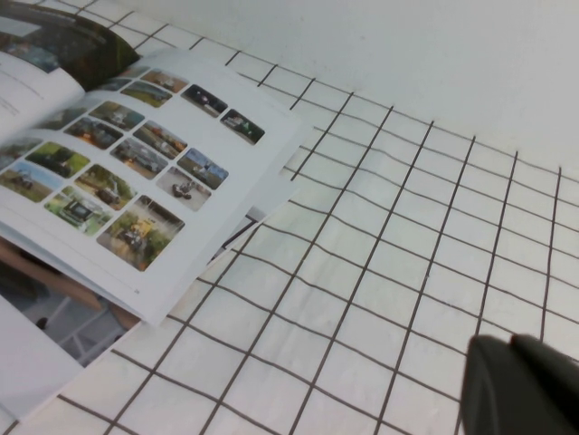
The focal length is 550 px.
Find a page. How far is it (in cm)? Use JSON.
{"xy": [129, 185], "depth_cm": 42.8}
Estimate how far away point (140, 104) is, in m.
0.494
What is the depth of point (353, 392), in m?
0.373
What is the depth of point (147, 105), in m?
0.495
